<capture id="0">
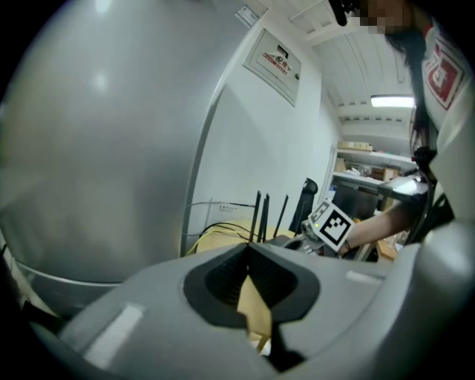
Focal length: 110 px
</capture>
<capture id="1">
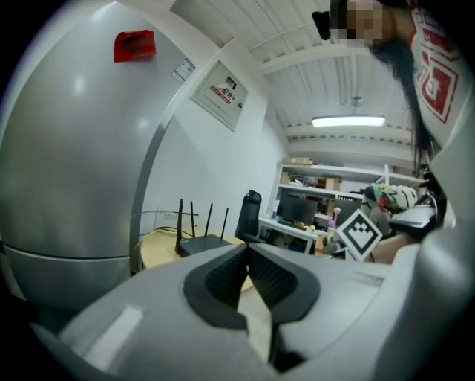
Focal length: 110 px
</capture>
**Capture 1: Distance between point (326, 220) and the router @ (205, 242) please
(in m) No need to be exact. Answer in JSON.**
{"value_m": 1.85}

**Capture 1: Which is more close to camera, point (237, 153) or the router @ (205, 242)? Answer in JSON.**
{"value": "router @ (205, 242)"}

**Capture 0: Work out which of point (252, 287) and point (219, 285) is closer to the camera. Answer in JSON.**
{"value": "point (219, 285)"}

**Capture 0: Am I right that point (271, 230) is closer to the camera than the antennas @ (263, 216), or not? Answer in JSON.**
{"value": false}

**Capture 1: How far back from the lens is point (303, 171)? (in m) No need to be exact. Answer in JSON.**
{"value_m": 2.02}

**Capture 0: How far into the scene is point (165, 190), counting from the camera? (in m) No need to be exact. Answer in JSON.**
{"value_m": 0.17}

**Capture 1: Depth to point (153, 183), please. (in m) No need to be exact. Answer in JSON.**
{"value_m": 0.55}

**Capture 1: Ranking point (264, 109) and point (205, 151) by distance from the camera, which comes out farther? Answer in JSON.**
{"value": "point (264, 109)"}

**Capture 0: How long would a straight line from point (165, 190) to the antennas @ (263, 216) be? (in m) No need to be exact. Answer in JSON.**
{"value_m": 0.20}

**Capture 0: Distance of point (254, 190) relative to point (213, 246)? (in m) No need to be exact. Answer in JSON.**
{"value_m": 0.41}

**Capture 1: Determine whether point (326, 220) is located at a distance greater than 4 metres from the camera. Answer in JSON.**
{"value": false}

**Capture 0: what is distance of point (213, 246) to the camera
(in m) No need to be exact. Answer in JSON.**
{"value_m": 0.33}

